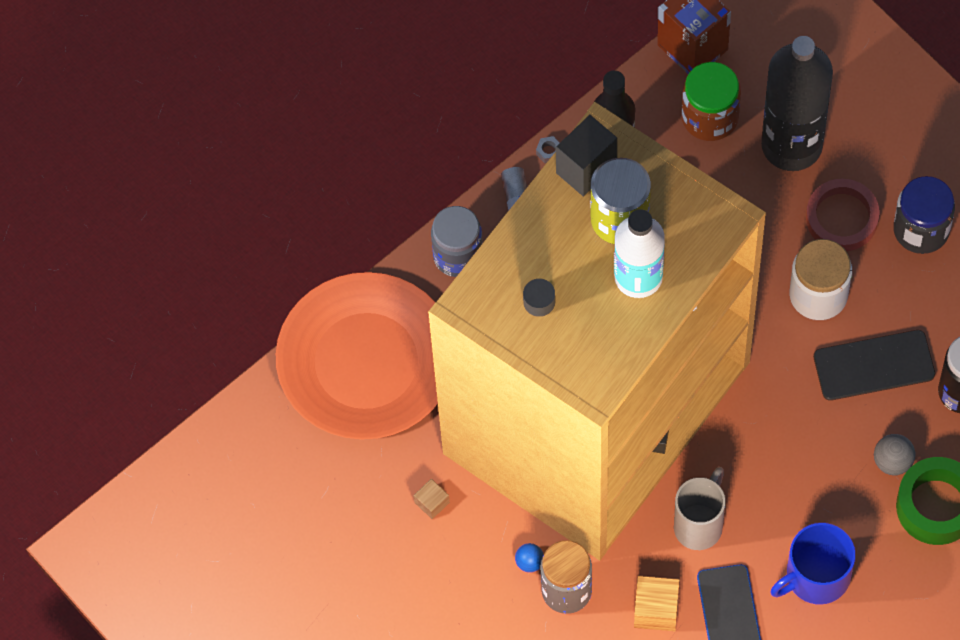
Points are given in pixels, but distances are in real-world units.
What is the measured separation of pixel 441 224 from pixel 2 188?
1131 millimetres

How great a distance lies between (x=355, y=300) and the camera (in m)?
5.355

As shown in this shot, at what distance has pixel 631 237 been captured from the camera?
466.8 cm

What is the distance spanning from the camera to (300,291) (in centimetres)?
608.5

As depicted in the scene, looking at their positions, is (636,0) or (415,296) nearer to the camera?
(415,296)

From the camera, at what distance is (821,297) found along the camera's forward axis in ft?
17.239

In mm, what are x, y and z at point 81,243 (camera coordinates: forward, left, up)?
(6127, 638, 122)

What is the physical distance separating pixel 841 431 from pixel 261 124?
1.342 m

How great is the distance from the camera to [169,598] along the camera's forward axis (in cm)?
520.7

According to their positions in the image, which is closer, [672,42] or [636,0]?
[672,42]

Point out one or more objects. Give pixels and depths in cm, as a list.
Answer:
- cube [656, 603]: 512.8 cm

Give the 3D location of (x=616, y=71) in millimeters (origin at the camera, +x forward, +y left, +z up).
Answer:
(5234, -187, 340)

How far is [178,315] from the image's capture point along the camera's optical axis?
6.075 metres

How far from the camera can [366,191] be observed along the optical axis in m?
6.148

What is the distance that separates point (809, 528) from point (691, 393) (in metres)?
0.244

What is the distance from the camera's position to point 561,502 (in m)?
5.103

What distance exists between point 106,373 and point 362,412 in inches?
33.86

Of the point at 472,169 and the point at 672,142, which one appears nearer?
the point at 672,142
